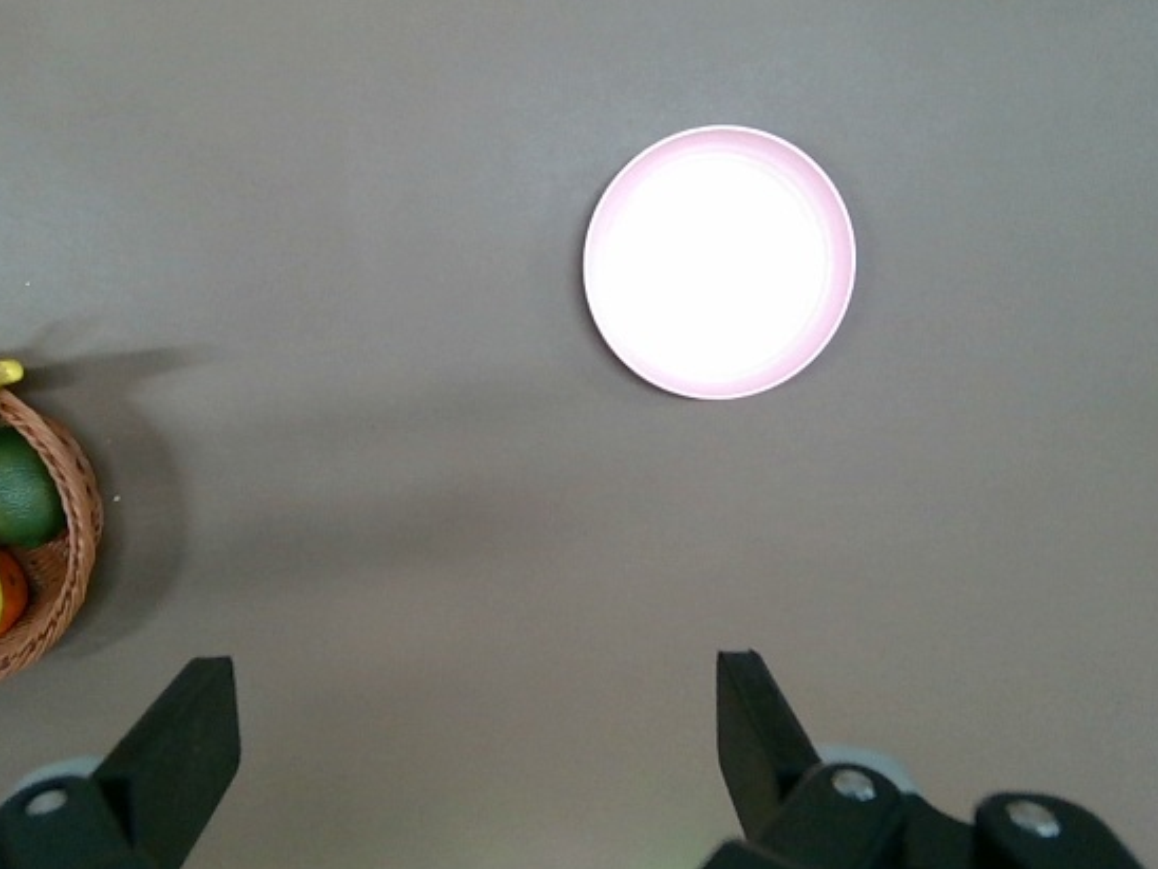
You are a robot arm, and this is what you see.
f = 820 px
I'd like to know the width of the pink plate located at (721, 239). 19.5 centimeters.
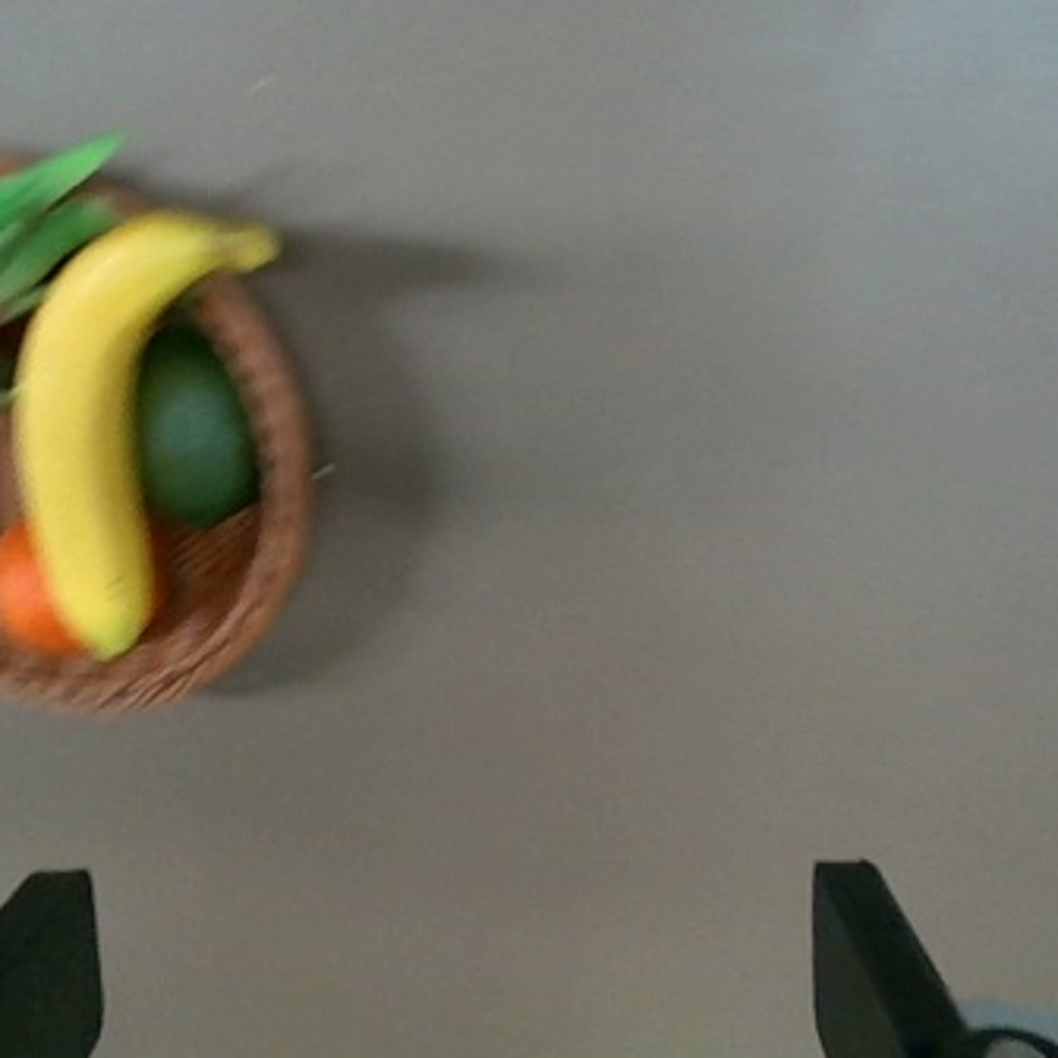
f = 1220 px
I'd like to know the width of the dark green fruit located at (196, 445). 4.5 centimeters.
